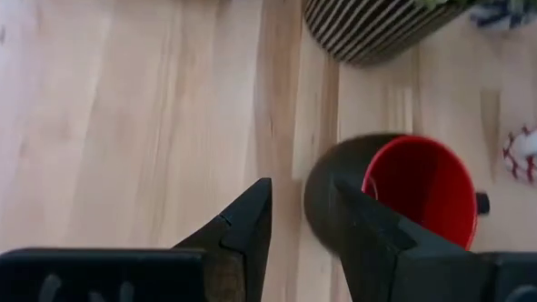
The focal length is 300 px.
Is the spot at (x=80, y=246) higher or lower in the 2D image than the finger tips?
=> In the 2D image, the spot at (x=80, y=246) appears lower than the finger tips.
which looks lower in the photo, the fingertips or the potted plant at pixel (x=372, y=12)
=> In the photo, the fingertips appear lower than the potted plant at pixel (x=372, y=12).
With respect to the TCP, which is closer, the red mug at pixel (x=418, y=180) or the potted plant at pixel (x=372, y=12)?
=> Pretty sure it's the red mug.
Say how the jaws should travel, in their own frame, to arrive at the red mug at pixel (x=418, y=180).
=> In the gripper frame, the offset from the fingertips to the red mug at pixel (x=418, y=180) is 10.0 cm to the right, 5.3 cm down and 11.1 cm forward.
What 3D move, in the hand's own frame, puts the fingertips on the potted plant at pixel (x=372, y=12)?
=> It's 6.4 cm to the right, 7.2 cm up and 15.6 cm forward.
